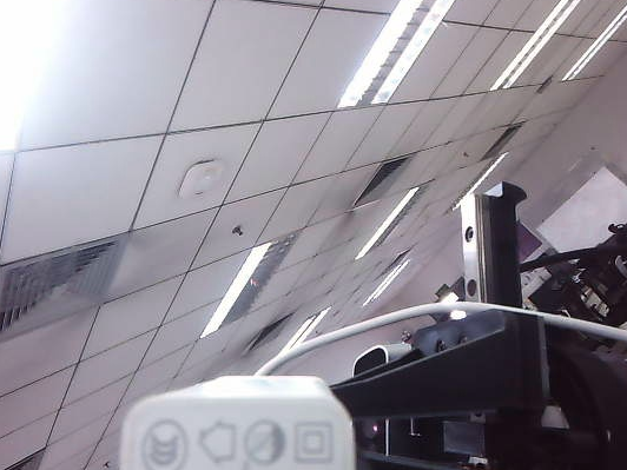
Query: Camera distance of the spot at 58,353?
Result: Approximately 9.6 ft.
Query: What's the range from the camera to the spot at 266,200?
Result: Around 10.7 ft.
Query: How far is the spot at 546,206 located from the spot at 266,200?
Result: My estimate is 16.8 ft.
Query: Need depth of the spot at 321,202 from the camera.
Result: 12.7 ft.
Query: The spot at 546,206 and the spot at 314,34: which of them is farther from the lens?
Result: Farther: the spot at 546,206
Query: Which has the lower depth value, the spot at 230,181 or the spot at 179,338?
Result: It looks like the spot at 230,181 is nearer.
